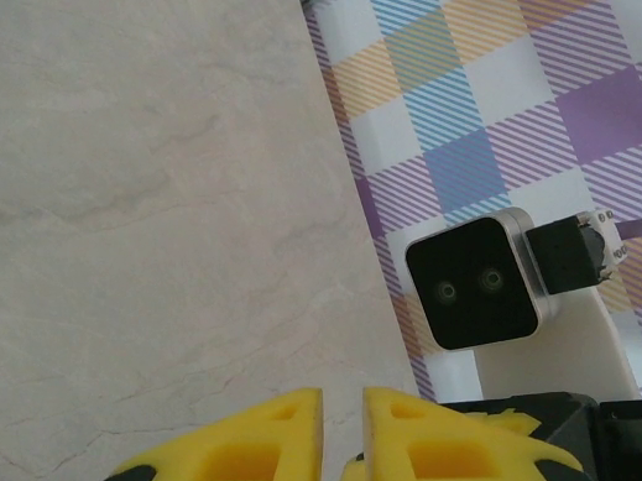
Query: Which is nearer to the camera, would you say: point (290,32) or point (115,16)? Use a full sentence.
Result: Weighing point (290,32) against point (115,16) for camera distance, the nearer is point (115,16).
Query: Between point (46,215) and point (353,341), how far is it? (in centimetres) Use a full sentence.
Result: The real-world distance between point (353,341) and point (46,215) is approximately 31.5 centimetres.
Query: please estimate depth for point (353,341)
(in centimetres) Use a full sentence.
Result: The picture puts point (353,341) at a depth of 49.6 centimetres.
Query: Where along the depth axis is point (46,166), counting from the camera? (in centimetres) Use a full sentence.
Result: Relative to the camera, point (46,166) sits at a depth of 27.4 centimetres.
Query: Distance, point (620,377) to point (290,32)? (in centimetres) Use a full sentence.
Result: The real-world distance between point (620,377) and point (290,32) is approximately 55.6 centimetres.
